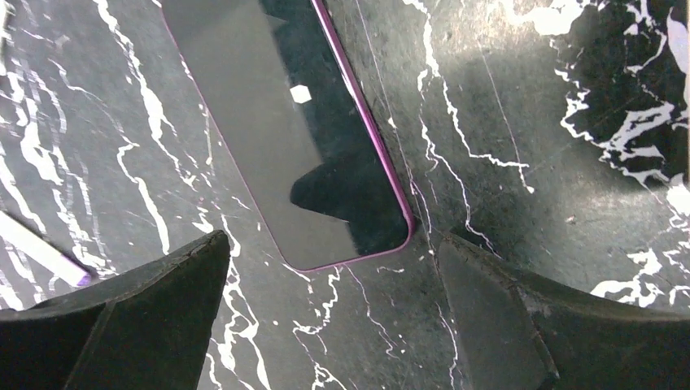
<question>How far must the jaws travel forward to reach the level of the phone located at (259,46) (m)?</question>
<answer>Approximately 0.069 m.</answer>
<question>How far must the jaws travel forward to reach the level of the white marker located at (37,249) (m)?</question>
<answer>Approximately 0.061 m.</answer>
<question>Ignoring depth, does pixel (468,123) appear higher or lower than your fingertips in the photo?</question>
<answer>Higher.</answer>
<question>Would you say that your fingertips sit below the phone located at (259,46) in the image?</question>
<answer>Yes.</answer>
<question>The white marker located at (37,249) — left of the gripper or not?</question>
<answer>Yes.</answer>
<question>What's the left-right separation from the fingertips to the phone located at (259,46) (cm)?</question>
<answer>Left by 3.3 cm.</answer>
